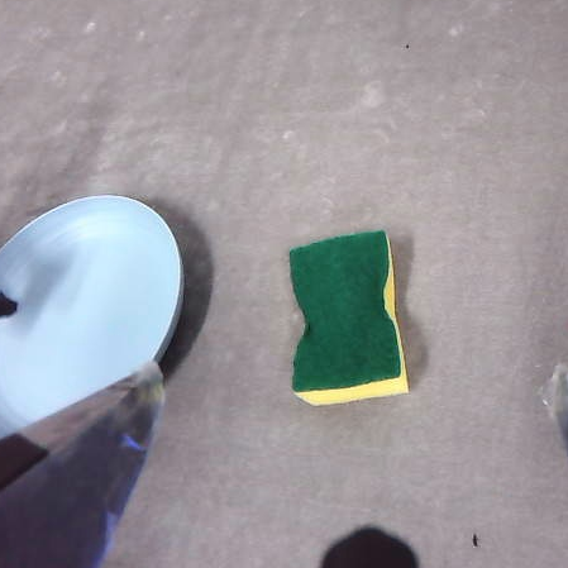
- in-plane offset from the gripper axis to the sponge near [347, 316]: 0.7 centimetres to the left, 7.7 centimetres down
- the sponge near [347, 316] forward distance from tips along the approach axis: 19.7 centimetres
